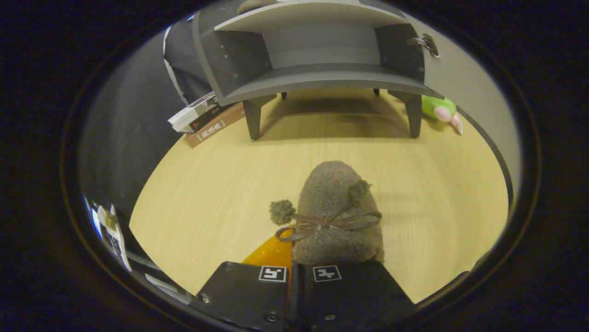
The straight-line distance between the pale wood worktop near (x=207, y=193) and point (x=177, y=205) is 8.5 centimeters.
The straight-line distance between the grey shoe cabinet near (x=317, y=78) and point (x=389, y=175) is 18.5 centimeters.
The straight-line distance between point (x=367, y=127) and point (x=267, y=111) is 28.9 centimeters.
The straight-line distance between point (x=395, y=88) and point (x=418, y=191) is 16.4 centimeters.
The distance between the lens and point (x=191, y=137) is 34.0 centimeters.
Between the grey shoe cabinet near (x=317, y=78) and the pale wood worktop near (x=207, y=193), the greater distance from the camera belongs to the pale wood worktop.
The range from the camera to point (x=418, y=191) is 15.6 centimeters.
